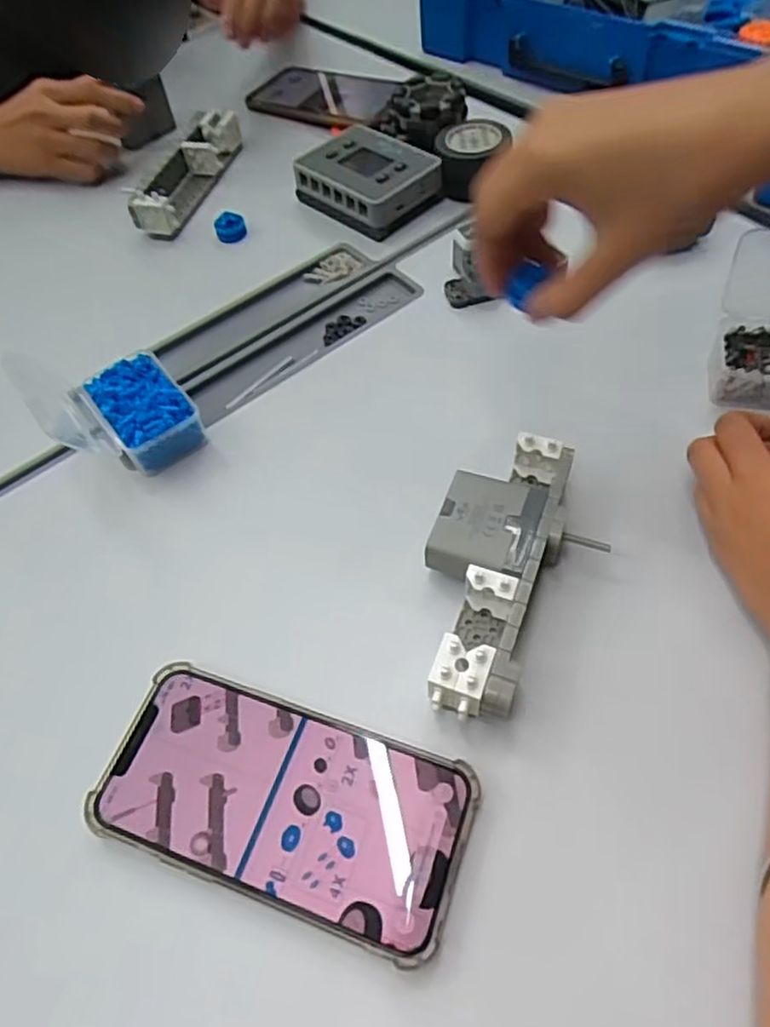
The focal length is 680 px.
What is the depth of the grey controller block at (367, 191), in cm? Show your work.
Opposite edges: (309, 150), (426, 210)
Real size across the view ≈ 10.6 cm
Size in pixels = √((426 − 309)² + (210 − 150)²) = 131 px
Distance = focal length × real size ÷ size in pixels = 680 × 10.6 ÷ 131 = 55.0 cm
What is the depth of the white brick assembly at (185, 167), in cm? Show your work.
Opposite edges: (232, 111), (141, 231)
Real size across the view ≈ 13.0 cm
Size in pixels = √((232 − 141)² + (231 − 111)²) = 151 px
Distance = focal length × real size ÷ size in pixels = 680 × 13.0 ÷ 151 = 58.5 cm
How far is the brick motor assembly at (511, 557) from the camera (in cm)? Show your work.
Opposite edges: (573, 451), (427, 691)
Real size across the view ≈ 14.4 cm
Size in pixels = √((573 − 427)² + (691 − 451)²) = 281 px
Distance = focal length × real size ÷ size in pixels = 680 × 14.4 ÷ 281 = 34.8 cm
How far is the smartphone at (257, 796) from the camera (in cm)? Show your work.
Opposite edges: (122, 737), (456, 882)
Real size across the view ≈ 16.4 cm
Size in pixels = √((456 − 122)² + (882 − 737)²) = 364 px
Distance = focal length × real size ÷ size in pixels = 680 × 16.4 ÷ 364 = 30.6 cm
